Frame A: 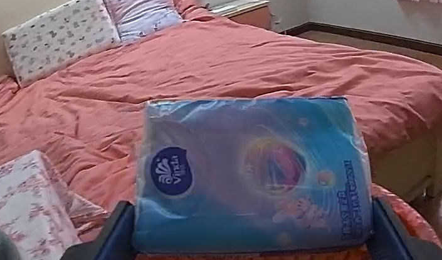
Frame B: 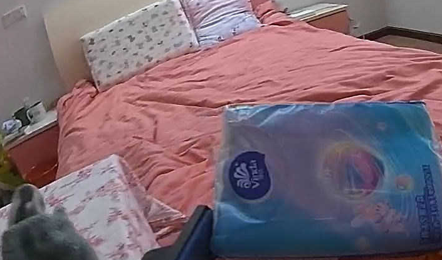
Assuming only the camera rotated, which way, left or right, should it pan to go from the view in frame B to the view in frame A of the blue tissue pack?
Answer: right
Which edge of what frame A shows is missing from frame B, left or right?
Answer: right
